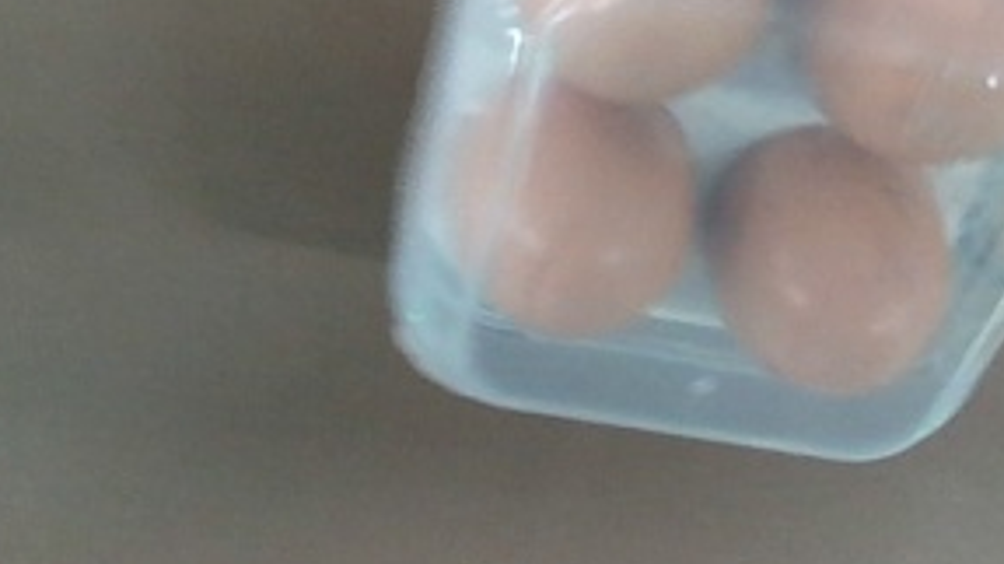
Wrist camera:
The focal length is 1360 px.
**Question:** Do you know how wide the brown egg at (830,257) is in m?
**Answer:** 0.039

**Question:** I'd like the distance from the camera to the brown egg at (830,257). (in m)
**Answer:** 0.218

